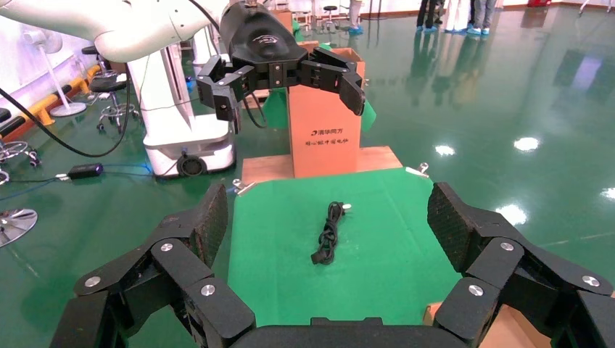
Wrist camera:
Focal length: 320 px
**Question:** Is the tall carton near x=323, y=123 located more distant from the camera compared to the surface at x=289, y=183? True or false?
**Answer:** true

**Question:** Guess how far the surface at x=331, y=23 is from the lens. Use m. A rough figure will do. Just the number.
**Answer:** 5.5

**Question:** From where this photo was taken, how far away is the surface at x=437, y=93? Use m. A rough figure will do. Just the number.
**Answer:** 3.0

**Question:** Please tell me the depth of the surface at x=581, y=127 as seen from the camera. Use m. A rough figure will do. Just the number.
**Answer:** 2.4

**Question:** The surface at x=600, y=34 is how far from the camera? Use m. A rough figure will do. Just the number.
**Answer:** 4.4

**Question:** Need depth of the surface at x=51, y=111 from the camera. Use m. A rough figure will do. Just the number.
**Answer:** 3.2

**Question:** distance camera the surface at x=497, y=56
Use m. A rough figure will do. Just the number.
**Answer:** 3.8

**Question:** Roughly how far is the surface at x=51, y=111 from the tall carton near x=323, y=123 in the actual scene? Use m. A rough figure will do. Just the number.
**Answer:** 3.1

